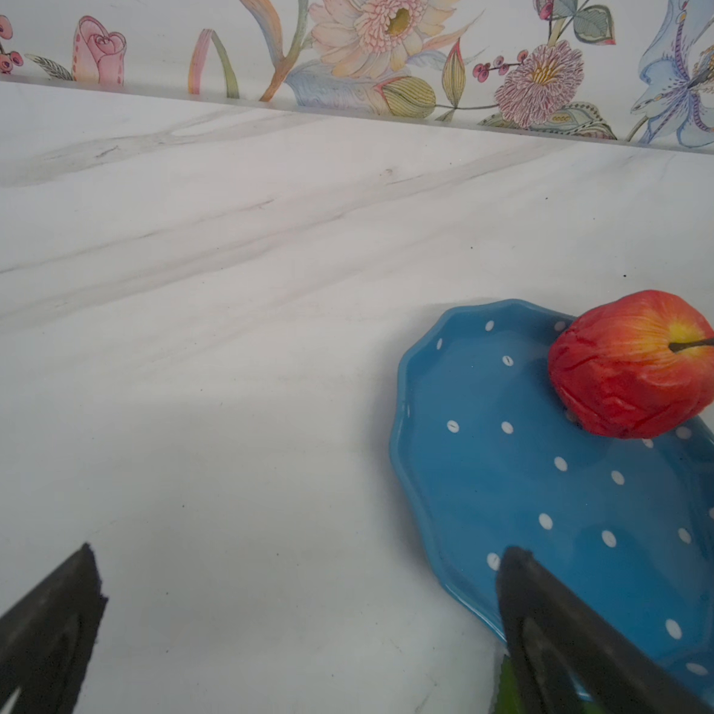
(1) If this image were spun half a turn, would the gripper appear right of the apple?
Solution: yes
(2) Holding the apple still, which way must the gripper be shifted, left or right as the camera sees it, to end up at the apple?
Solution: right
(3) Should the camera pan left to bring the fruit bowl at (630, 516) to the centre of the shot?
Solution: no
